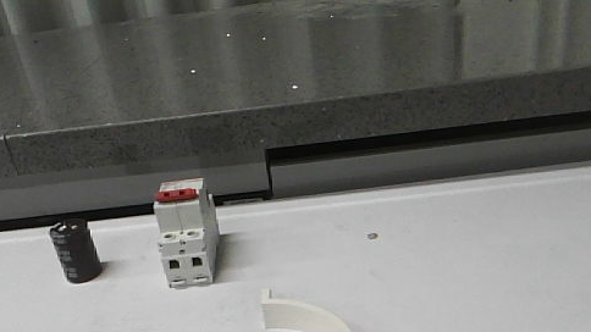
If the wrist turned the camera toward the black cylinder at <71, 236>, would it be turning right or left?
left

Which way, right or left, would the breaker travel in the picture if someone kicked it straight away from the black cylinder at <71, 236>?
right

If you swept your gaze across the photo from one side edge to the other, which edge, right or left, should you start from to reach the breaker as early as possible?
left

